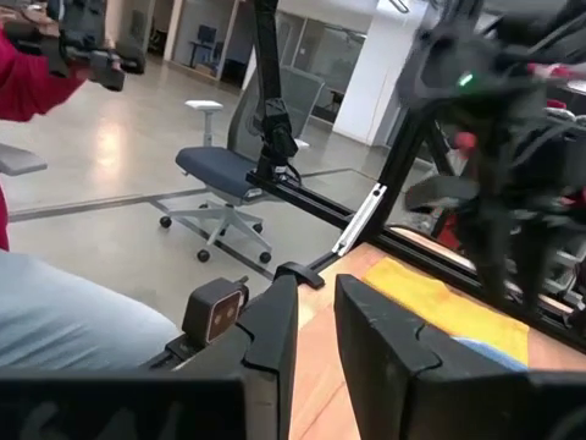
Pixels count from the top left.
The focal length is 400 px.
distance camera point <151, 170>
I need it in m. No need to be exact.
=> 3.0 m
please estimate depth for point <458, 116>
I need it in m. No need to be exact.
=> 0.3 m
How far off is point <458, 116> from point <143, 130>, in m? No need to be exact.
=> 4.0 m
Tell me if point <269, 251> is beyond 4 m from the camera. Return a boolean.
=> false
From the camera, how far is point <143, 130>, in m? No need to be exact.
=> 3.9 m
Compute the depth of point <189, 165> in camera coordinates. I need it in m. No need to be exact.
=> 2.0 m
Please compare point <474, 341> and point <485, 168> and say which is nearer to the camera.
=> point <485, 168>
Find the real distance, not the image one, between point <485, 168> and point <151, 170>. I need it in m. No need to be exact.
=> 3.0 m
